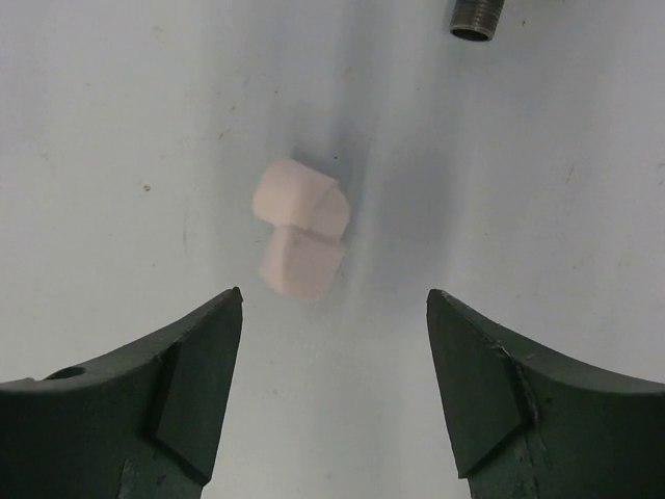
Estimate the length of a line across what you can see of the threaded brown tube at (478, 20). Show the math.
Actual size ≈ 2.1 cm
Endpoints: (451, 20), (498, 20)
Size in pixels = 498 - 451 = 47 px
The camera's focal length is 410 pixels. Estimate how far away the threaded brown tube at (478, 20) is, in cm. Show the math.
Depth = focal length · actual size / size in pixels = 410 · 2.1 / 47 = 18.3 cm
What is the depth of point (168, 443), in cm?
8.5
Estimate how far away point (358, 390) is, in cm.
24.0
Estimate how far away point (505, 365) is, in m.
0.08
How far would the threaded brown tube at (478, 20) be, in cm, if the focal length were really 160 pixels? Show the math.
Depth = focal length · actual size / size in pixels = 160 · 2.1 / 47 = 7.1 cm
